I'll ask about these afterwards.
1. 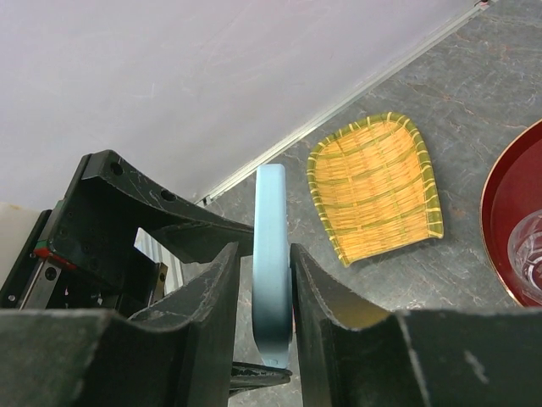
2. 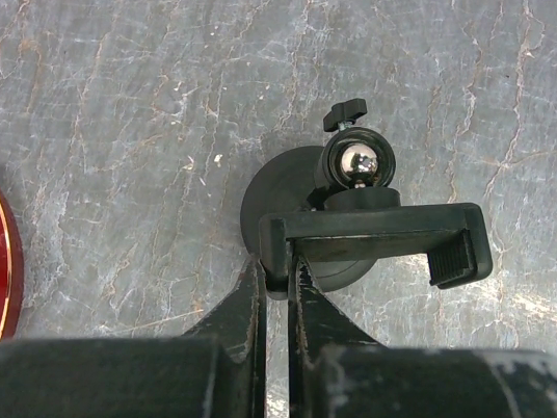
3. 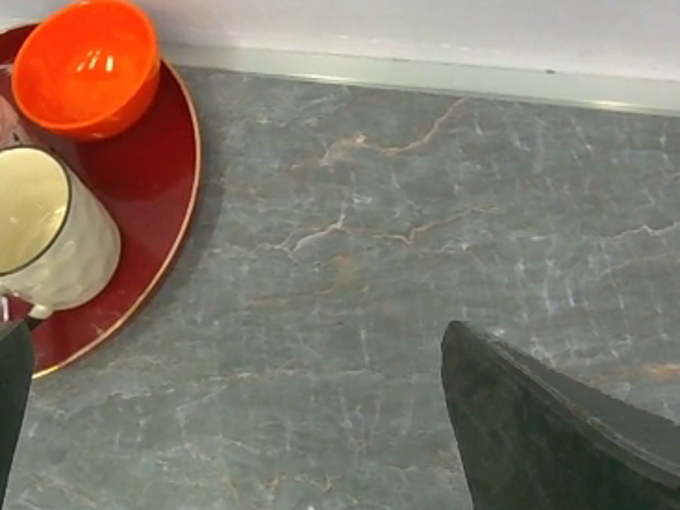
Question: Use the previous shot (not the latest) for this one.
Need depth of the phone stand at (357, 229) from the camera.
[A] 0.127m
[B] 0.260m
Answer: A

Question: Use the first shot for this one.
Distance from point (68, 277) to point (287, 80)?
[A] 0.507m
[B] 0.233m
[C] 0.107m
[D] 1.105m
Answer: A

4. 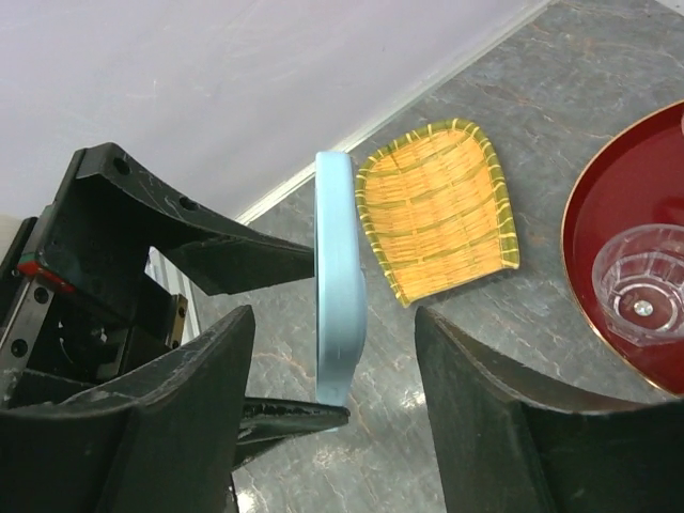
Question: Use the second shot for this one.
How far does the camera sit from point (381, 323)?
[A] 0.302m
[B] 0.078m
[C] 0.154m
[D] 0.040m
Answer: A

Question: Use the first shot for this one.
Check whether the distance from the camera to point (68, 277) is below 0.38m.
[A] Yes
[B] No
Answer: A

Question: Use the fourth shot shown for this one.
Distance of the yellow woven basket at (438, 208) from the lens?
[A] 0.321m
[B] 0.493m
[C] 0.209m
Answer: B

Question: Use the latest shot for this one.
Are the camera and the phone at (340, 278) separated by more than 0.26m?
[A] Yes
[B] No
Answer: B

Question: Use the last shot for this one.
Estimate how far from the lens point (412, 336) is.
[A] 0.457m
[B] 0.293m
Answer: A

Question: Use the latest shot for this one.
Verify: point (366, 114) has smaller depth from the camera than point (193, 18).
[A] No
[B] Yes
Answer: A

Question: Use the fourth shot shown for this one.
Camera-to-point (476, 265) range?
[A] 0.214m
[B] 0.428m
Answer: B

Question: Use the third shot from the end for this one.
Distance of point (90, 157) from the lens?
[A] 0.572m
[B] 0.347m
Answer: B

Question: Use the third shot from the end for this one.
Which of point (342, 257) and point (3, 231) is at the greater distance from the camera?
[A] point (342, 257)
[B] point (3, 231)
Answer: B

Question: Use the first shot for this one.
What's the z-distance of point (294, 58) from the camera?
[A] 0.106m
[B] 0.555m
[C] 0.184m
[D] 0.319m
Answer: B

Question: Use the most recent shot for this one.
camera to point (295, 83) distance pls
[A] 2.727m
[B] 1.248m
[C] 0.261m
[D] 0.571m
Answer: D

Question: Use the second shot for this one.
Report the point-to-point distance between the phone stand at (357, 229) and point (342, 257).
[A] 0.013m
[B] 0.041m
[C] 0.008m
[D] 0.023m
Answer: D

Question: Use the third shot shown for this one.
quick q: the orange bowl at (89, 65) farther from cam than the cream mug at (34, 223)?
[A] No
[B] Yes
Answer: B

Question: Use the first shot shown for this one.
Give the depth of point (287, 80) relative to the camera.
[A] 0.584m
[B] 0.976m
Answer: A

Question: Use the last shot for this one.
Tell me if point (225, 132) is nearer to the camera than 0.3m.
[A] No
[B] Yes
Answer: A

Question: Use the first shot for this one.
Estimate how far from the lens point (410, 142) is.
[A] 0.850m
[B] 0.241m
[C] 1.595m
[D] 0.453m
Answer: D

